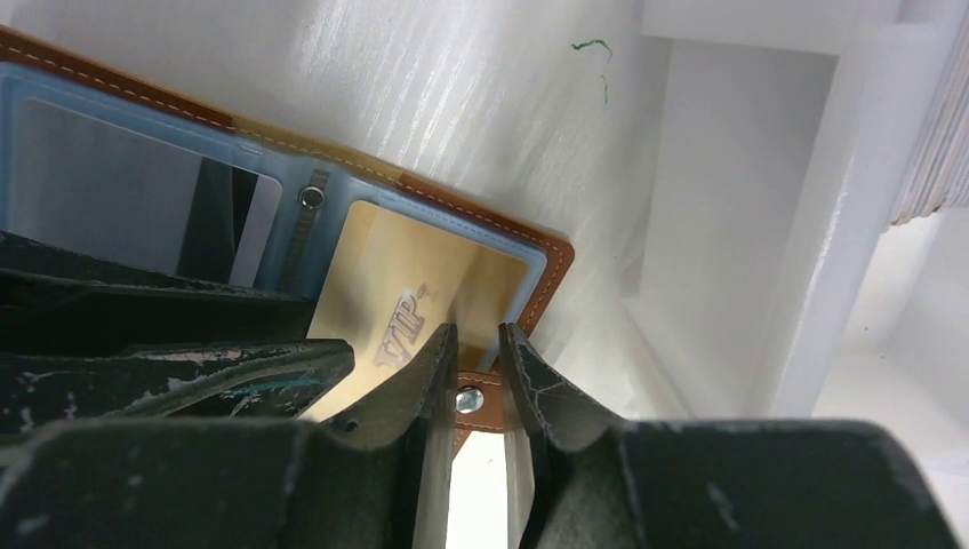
[request] Suppose the image is cut down the middle and the two halves trade places. Would the part of the card holder at x=155, y=183 then sit in the right-hand half?
[reply] yes
[request] Right or left: which direction should I push the card holder at x=155, y=183 to widen its gap from the photo's centre line?
[reply] left
